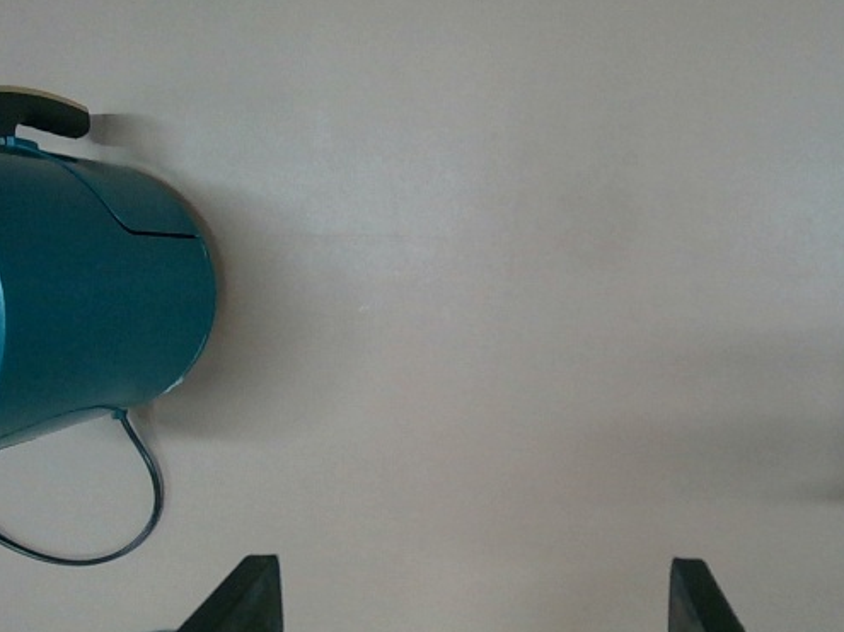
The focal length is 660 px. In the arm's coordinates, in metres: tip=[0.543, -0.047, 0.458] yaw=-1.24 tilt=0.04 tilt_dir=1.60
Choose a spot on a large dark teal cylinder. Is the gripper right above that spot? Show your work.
Large dark teal cylinder: at (89, 268)
Where the gripper would land: (525, 379)
Offset right in the image ≈ -0.298 m
Offset up in the image ≈ 0.103 m
Image right, in the arm's axes = (cos(yaw), sin(yaw)) = (cos(-1.24), sin(-1.24)) = (0.325, -0.946)
Image up, in the arm's axes = (-sin(yaw), cos(yaw)) = (0.946, 0.325)
Move = offset right × image right + offset up × image up = -0.298 × (0.325, -0.946) + 0.103 × (0.946, 0.325) = (0.001, 0.315) m
Target = tip + move = (0.543, -0.047) + (0.001, 0.315) = (0.544, 0.268) m
Length of the move = √(0.001² + 0.315²) = 0.315 m
Lined up (within 0.02 m)? 0.315 ≥ 0.02, so no
